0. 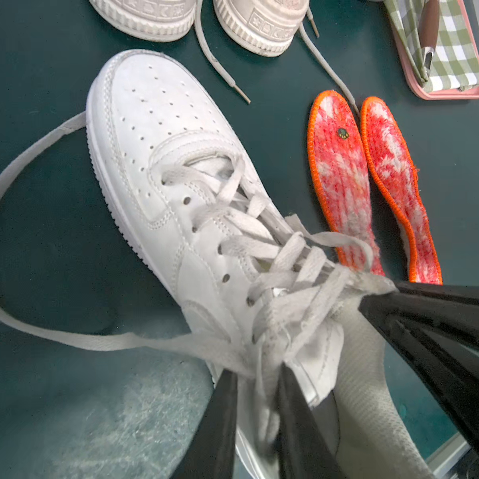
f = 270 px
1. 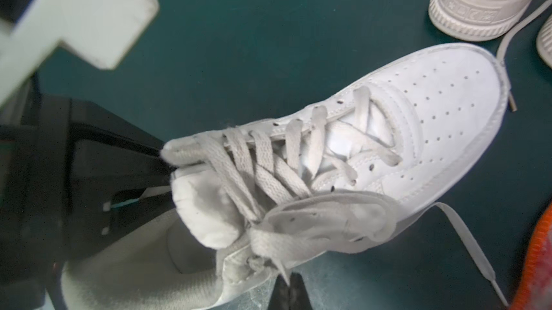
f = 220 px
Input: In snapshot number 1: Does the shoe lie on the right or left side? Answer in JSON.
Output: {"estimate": "right"}
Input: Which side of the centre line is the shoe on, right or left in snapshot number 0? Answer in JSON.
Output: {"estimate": "left"}
